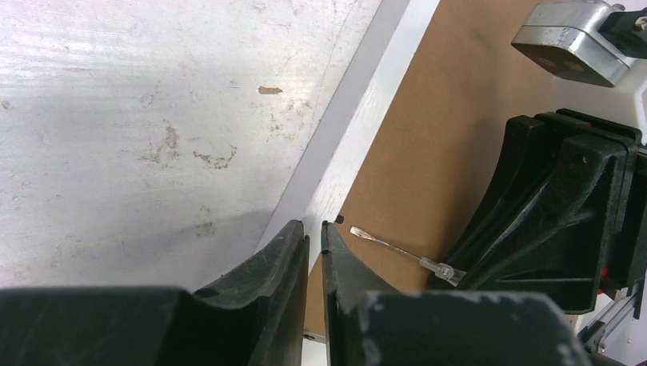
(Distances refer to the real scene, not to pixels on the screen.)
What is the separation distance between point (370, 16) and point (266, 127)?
0.09m

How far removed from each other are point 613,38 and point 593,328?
57.4 centimetres

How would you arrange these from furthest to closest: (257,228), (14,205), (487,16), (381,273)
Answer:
(487,16) → (381,273) → (257,228) → (14,205)

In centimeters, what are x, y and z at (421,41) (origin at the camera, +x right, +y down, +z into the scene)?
(5.5, -8.0, 19.7)

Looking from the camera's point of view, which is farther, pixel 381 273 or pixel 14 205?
pixel 381 273

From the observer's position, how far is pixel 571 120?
0.18 meters

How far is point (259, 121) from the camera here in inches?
6.52

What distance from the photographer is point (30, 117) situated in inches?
4.60

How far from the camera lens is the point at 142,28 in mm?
132

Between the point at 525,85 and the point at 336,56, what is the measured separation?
16.9cm

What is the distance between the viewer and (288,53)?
0.17m

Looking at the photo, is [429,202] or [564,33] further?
[429,202]

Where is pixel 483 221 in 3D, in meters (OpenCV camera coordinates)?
(0.099, 0.024, 0.212)

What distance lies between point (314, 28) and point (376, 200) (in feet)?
0.31

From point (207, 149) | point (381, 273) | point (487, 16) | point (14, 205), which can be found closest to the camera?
point (14, 205)

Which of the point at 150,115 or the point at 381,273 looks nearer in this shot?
the point at 150,115

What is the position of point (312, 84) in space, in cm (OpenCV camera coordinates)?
(-0.6, -5.1, 18.0)

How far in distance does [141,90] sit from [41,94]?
31 mm

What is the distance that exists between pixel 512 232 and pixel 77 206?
0.21m

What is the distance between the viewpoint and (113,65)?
12.9 cm

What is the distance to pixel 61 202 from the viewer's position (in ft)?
0.41

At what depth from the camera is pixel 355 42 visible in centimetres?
19.2

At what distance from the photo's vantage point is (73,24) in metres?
0.12
